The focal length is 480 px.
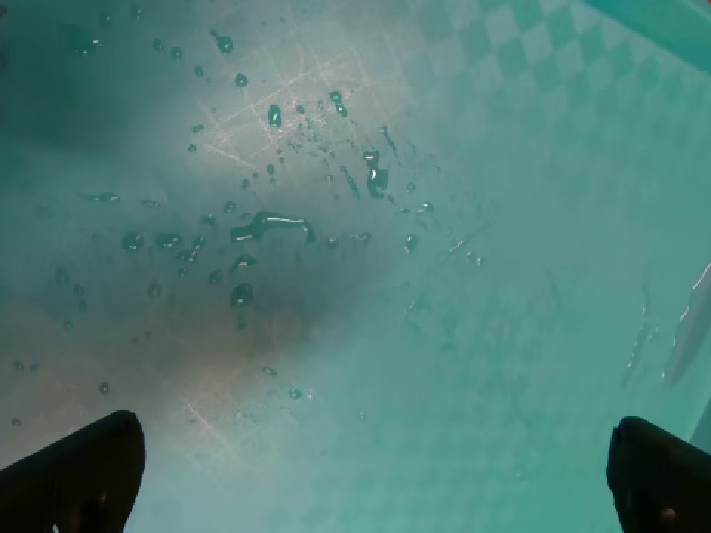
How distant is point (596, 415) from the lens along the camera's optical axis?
25.3 cm

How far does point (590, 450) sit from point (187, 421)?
214mm

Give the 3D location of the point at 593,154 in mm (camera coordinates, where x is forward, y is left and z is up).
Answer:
(204, -103, 49)

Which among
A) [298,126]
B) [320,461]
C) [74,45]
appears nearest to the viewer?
[74,45]

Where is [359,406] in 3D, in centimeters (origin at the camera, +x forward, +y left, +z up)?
(20.0, -0.2, -5.8)

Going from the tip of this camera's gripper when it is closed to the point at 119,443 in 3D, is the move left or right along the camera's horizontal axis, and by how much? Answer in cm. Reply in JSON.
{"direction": "left", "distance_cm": 4.6}

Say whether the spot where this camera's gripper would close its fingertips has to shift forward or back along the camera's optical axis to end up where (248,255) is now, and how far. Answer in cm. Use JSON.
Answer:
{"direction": "forward", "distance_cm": 7.1}

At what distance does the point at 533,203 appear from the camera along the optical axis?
0.201 m

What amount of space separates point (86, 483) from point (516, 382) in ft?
0.625

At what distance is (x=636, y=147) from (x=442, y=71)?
0.346 ft

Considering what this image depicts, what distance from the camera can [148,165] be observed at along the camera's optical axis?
148mm

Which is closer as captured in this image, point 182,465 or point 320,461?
point 182,465

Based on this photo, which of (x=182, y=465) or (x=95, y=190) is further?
(x=182, y=465)

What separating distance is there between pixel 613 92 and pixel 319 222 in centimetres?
13.8

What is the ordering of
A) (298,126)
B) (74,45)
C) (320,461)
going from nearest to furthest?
(74,45)
(298,126)
(320,461)

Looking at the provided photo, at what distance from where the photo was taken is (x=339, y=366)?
19.1cm

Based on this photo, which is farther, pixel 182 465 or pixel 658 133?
pixel 658 133

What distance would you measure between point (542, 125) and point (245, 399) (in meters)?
0.158

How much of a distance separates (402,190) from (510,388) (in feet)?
0.373

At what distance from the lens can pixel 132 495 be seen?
0.309ft

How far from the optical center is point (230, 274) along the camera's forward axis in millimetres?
166

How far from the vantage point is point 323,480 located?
0.668 ft

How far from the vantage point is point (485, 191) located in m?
0.190

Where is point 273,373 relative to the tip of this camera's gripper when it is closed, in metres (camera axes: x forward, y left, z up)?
(0.086, 0.034, -0.006)

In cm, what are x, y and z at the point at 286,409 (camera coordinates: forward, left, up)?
(18.5, 2.6, -5.5)

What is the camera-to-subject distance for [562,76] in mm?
187

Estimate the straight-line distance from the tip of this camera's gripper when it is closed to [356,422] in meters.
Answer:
0.111
